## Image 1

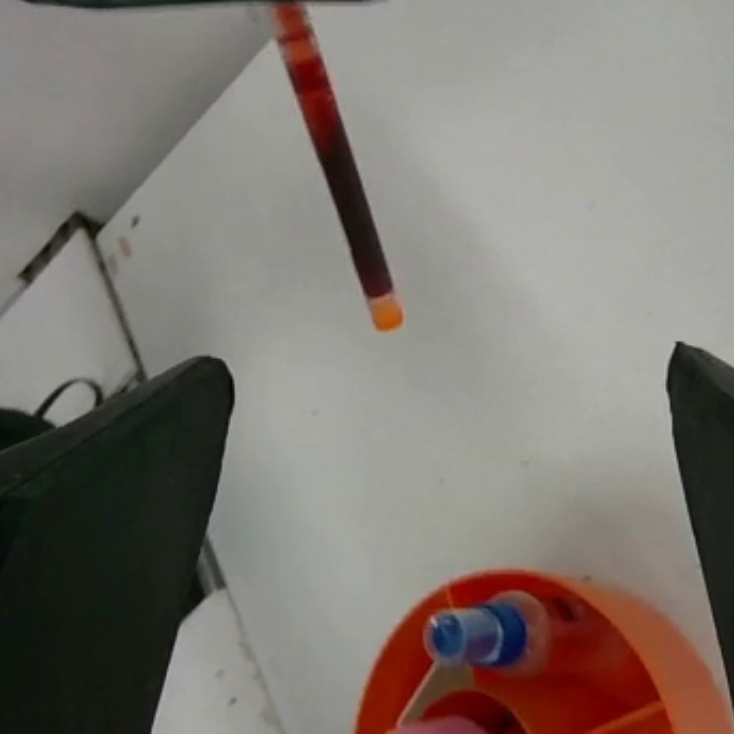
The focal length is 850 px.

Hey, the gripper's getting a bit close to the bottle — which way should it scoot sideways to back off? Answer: left
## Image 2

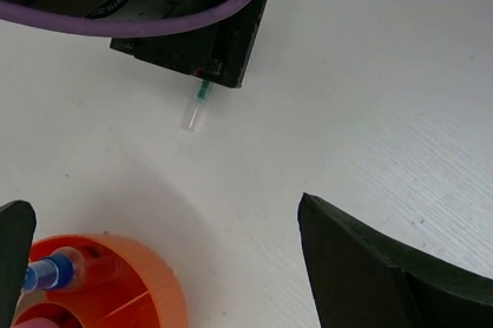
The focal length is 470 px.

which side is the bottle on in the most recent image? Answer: left
